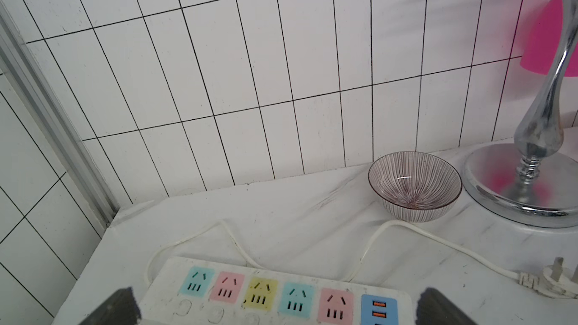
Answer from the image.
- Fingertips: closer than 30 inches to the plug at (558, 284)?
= Yes
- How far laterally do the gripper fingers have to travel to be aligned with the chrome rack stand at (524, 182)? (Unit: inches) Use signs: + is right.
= 13.1
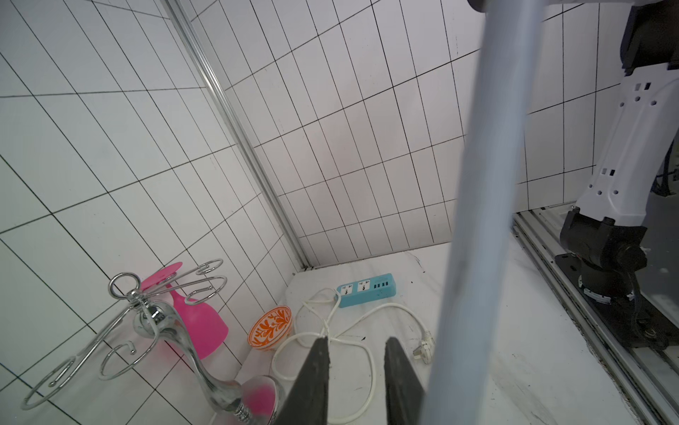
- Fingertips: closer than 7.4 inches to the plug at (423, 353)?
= No
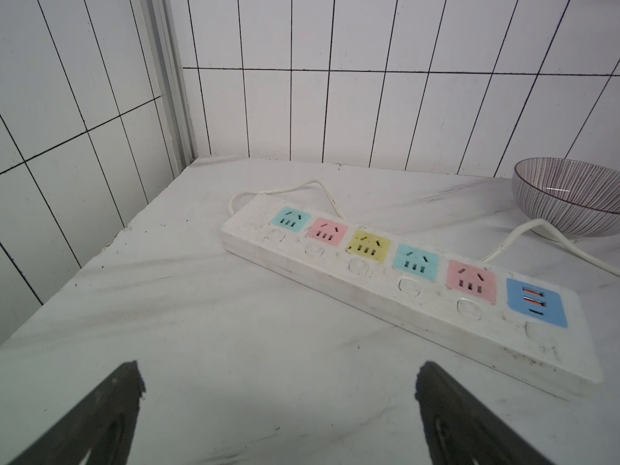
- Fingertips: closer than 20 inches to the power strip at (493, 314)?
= Yes
